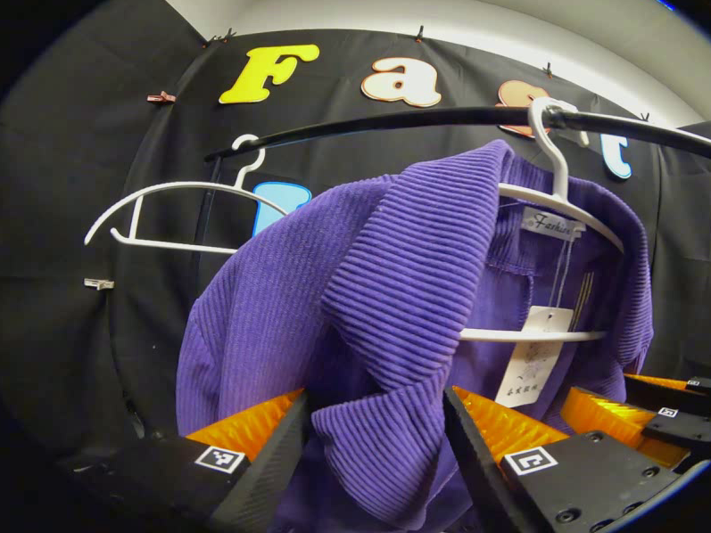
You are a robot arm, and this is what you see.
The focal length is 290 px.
How far is the black rail at pixel <390, 121> away from the purple ribbed jacket at pixel <310, 308>, in inches?
About 7.8 in
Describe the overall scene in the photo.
A purple ribbed garment with a paper tag hangs on a white hanger from a black rail, with another white hanger to its left. Behind them is a black cloth backdrop decorated with colorful letters. Black and orange gripper parts reach in along the bottom edge.
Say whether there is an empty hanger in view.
Yes, a white hanger with nothing on it is in view on the left.
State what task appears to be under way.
Grippers appear to be handling a purple garment on a hanger, perhaps to hang it up or take it down.
